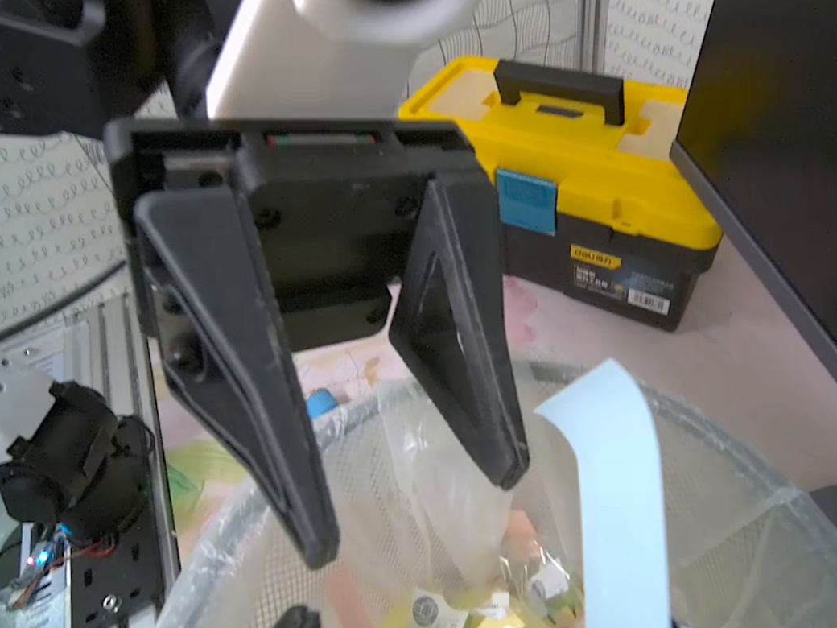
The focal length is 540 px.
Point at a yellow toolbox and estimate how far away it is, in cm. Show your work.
Location: (614, 235)
Endpoints: (524, 278), (595, 75)
Apparent span = sqrt((595 - 524)**2 + (278 - 75)**2) = 215 px
Real span ~ 22.2 cm
Distance = focal length * real span / apparent span = 540 * 22.2 / 215 = 55.8 cm
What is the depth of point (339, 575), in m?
0.259
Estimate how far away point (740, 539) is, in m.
0.208
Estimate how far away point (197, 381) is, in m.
0.134
